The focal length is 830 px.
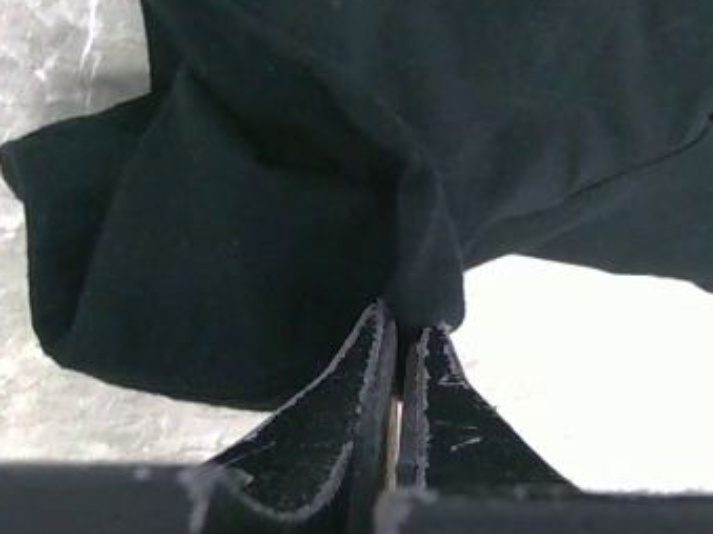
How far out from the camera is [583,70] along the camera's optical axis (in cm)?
24.0

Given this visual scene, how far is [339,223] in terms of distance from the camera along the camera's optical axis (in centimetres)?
21.4

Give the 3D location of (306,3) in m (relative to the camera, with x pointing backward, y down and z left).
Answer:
(-0.214, -0.069, 0.013)

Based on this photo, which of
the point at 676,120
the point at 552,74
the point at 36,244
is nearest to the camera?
the point at 36,244

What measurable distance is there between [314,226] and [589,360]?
0.168 m

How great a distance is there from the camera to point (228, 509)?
42 mm

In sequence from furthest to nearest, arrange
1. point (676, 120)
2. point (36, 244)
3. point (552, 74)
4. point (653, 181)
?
point (653, 181) > point (676, 120) > point (552, 74) > point (36, 244)

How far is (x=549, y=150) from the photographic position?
0.248 metres

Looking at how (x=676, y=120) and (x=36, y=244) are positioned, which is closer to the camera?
(x=36, y=244)

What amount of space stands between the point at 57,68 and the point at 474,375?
18.0cm

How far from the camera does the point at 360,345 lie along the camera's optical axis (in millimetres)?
123

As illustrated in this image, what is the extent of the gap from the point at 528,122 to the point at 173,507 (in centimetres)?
22.2

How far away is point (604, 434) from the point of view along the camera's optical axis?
1.166 ft

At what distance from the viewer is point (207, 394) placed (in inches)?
8.54

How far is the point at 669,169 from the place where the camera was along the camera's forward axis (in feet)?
0.928

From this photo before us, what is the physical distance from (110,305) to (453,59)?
0.371ft

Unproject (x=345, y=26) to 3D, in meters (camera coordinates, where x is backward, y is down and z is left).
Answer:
(-0.219, -0.064, 0.003)

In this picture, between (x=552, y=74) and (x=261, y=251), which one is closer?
(x=261, y=251)

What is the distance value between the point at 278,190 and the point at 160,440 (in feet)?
0.358

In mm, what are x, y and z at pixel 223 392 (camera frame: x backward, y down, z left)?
(-217, 32, 33)

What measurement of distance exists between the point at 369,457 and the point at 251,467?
0.012 m

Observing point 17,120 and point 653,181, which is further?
point 653,181

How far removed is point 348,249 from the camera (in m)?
0.213
